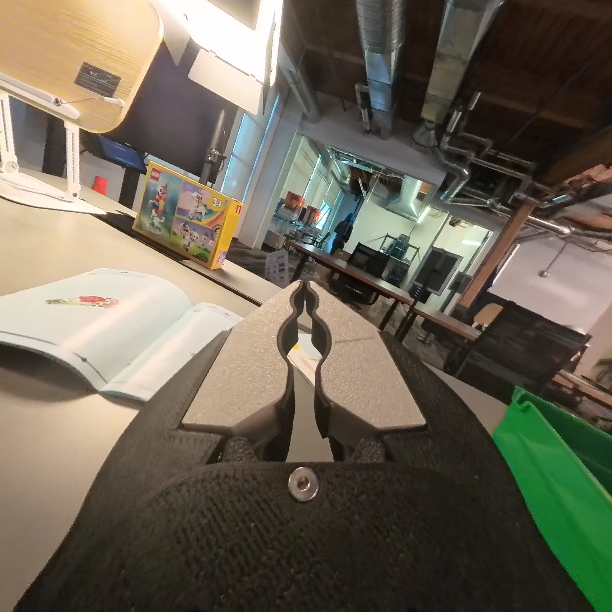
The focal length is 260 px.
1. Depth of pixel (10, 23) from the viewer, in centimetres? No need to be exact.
43 cm
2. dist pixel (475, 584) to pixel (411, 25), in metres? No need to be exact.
4.18 m
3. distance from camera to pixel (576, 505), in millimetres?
128 mm
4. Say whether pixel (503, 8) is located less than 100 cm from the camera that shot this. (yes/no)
No
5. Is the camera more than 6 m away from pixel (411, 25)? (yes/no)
No
